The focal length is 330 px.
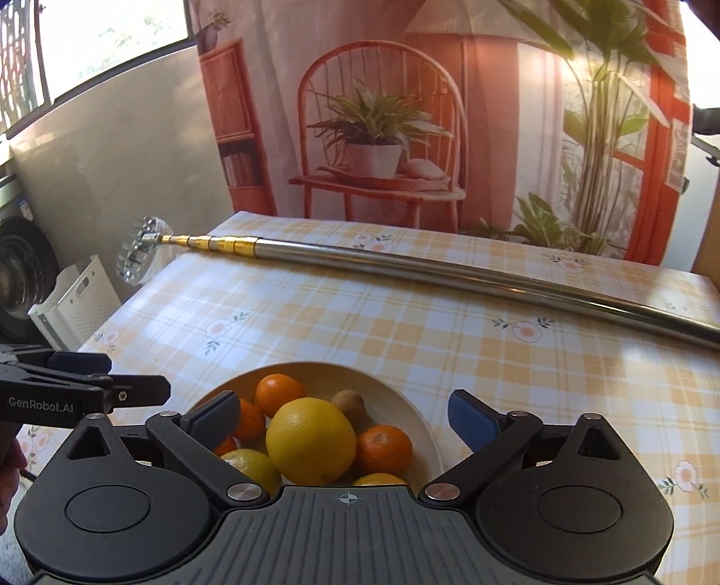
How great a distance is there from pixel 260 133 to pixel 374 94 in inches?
13.81

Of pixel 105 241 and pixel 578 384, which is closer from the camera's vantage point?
pixel 578 384

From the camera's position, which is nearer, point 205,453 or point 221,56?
point 205,453

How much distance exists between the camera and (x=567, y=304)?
0.292 meters

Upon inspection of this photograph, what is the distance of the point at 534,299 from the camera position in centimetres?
30.8

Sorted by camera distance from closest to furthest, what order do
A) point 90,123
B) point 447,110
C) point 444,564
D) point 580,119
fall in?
point 444,564 → point 580,119 → point 447,110 → point 90,123

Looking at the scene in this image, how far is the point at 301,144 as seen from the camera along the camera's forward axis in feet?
2.575

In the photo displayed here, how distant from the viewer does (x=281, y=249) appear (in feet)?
1.410

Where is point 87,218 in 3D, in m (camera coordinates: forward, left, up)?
(1.042, 1.064, 0.402)

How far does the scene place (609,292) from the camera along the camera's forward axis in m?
0.323

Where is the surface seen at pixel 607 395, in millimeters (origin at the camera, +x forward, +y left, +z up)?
(222, -228, -69)

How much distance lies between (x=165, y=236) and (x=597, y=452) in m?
0.657

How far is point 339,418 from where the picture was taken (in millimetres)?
192

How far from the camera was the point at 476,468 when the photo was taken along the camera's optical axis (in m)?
0.065

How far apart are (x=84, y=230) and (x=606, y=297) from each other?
1.614 m

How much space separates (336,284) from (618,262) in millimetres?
421

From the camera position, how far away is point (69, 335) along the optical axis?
2.711 feet

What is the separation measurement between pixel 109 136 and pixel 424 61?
113.4 centimetres

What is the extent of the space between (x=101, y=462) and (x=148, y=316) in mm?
393

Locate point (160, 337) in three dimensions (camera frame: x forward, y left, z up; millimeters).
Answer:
(352, 217, -26)

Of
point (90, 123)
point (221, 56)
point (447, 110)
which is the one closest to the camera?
point (447, 110)

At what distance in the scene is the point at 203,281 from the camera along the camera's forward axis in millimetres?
435

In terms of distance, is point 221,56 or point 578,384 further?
point 221,56
